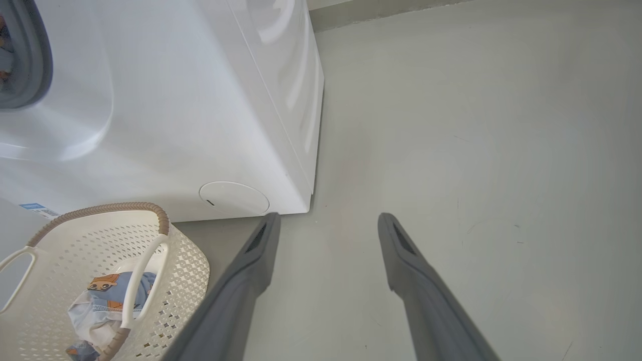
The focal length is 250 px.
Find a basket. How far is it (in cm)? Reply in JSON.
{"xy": [191, 260], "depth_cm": 35.0}
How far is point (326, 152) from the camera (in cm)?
49.9
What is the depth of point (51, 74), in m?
0.234
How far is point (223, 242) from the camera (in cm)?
43.3
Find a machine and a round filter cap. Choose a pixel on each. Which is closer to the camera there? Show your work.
Machine: pixel (175, 100), depth ≈ 23.0 cm
Round filter cap: pixel (233, 197), depth ≈ 37.5 cm
Depths: 23.0 < 37.5
Closer to the camera: machine
